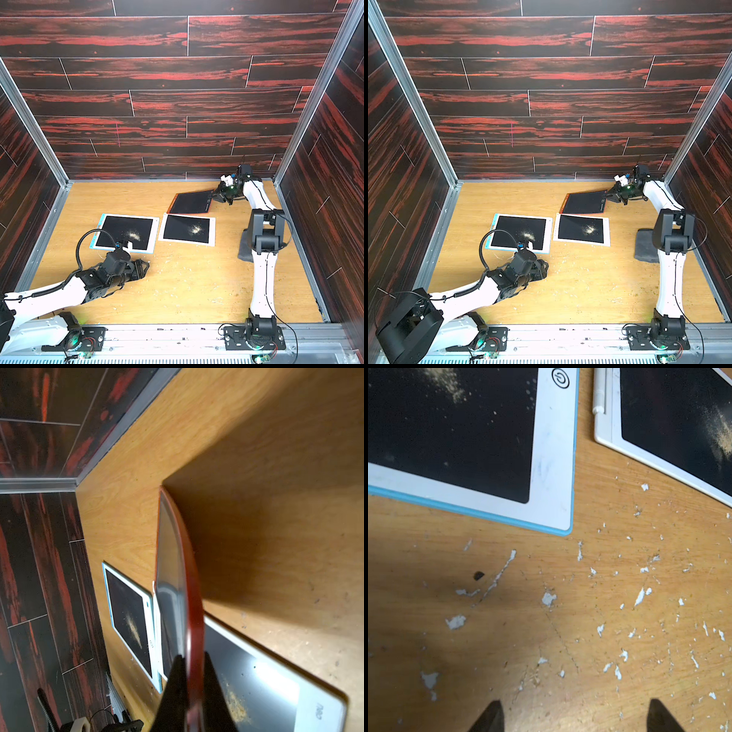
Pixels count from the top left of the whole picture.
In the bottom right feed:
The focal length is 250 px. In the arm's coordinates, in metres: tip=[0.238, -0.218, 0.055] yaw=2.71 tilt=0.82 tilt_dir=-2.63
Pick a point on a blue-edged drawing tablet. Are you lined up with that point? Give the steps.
Blue-edged drawing tablet: at (376, 416)
Spot straight below the gripper: (522, 682)
Error right in the image ≈ -0.073 m
Error up in the image ≈ 0.114 m
Image right, in the arm's axes = (cos(yaw), sin(yaw)) = (cos(2.71), sin(2.71)) = (-0.908, 0.418)
Image up, in the arm's axes = (-sin(yaw), cos(yaw)) = (-0.418, -0.908)
Move = error right × image right + error up × image up = -0.073 × (-0.908, 0.418) + 0.114 × (-0.418, -0.908) = (0.019, -0.134) m
Target = tip + move = (0.238, -0.218) + (0.019, -0.134) = (0.257, -0.352) m
Distance to move = √(0.019² + (-0.134)²) = 0.135 m
Lined up (within 0.02 m)? 0.135 ≥ 0.02, so no
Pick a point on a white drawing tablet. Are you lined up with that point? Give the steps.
White drawing tablet: at (684, 426)
Spot straight below the gripper: (522, 682)
Error right in the image ≈ 0.147 m
Error up in the image ≈ 0.191 m
Image right, in the arm's axes = (cos(yaw), sin(yaw)) = (cos(2.71), sin(2.71)) = (-0.908, 0.418)
Image up, in the arm's axes = (-sin(yaw), cos(yaw)) = (-0.418, -0.908)
Move = error right × image right + error up × image up = 0.147 × (-0.908, 0.418) + 0.191 × (-0.418, -0.908) = (-0.213, -0.112) m
Target = tip + move = (0.238, -0.218) + (-0.213, -0.112) = (0.025, -0.330) m
Distance to move = √((-0.213)² + (-0.112)²) = 0.241 m
Lined up (within 0.02 m)? 0.241 ≥ 0.02, so no
